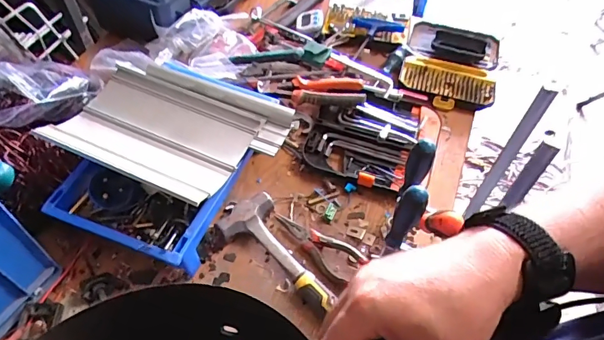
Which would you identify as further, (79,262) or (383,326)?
(79,262)

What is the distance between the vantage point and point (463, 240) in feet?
0.886

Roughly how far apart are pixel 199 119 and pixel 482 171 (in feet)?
3.934

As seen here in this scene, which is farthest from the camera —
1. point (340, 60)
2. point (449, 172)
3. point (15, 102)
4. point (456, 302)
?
point (340, 60)

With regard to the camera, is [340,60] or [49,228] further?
[340,60]

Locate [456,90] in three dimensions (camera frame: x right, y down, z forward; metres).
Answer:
(0.288, -0.149, 0.804)

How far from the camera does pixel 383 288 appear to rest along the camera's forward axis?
24.4 cm

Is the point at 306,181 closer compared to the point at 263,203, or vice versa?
the point at 263,203

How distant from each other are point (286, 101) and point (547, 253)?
56.0 centimetres

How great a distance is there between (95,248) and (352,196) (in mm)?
394

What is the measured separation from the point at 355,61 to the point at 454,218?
456 millimetres

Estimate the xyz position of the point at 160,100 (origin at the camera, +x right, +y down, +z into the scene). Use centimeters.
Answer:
(-20.8, -10.3, 63.3)

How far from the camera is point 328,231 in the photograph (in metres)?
0.648

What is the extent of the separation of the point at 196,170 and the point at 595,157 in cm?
148.3

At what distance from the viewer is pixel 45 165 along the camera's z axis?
0.593 metres

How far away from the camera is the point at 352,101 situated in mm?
759

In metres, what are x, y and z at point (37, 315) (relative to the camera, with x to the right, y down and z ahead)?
(-0.342, 0.188, 0.555)

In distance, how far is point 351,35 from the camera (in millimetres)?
892

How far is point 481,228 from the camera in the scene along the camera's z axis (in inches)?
10.68

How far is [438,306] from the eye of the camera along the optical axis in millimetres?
233

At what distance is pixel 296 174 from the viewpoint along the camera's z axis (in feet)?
2.331

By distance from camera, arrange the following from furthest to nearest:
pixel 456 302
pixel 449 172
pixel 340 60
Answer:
pixel 340 60 → pixel 449 172 → pixel 456 302
